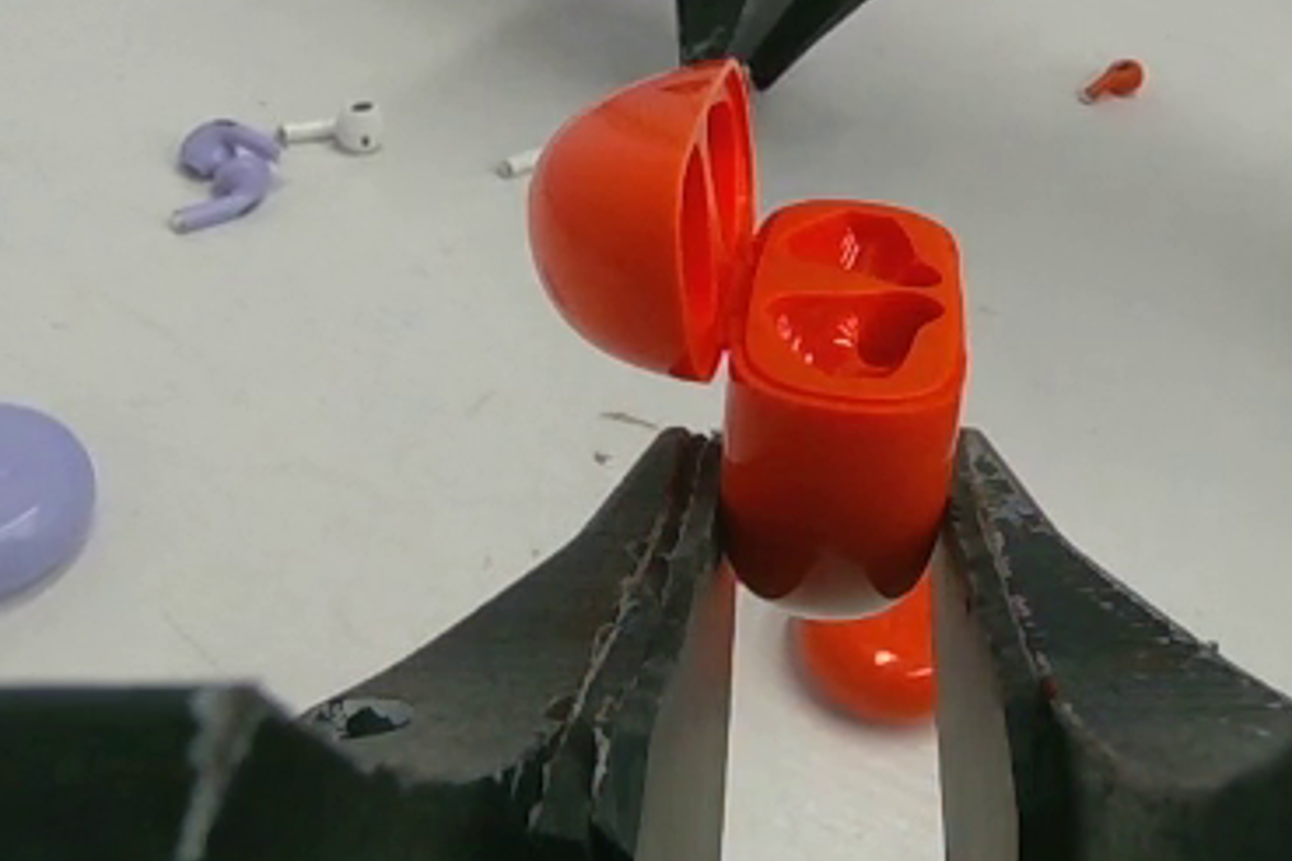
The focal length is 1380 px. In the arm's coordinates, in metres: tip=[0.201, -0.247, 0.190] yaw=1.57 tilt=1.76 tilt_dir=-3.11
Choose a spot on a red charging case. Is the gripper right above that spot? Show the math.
Red charging case: pixel (838, 302)
Going straight down, the gripper lands at: (835, 463)
Error right in the image ~ -0.005 m
Error up in the image ~ -0.009 m, after correcting for the viewing angle (in raw pixels, the point is above the landing spot)
Image right, in the arm's axes = (cos(yaw), sin(yaw)) = (cos(1.57), sin(1.57)) = (0.001, 1.000)
Image up, in the arm's axes = (-sin(yaw), cos(yaw)) = (-1.000, 0.001)
Move = error right * image right + error up * image up = -0.005 * (0.001, 1.000) + (-0.009) * (-1.000, 0.001) = (0.009, -0.005) m
New position = tip + move = (0.201, -0.247) + (0.009, -0.005) = (0.210, -0.252) m
Length of the move = sqrt(0.009**2 + (-0.005)**2) = 0.010 m
Lined up (within 0.02 m)? 0.010 < 0.02, so yes
